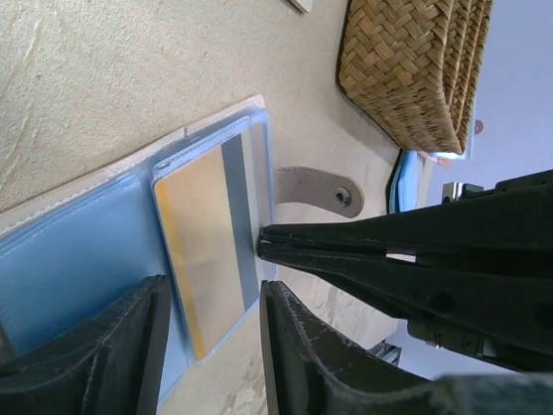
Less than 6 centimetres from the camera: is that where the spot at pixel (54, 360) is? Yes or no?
No.
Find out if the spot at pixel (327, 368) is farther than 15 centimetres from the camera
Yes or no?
No.
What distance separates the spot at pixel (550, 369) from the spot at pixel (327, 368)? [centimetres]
12.9
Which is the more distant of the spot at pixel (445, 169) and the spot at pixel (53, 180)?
spot at pixel (445, 169)
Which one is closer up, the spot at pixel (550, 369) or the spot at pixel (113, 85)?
spot at pixel (113, 85)
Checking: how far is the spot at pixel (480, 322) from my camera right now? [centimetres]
14.6
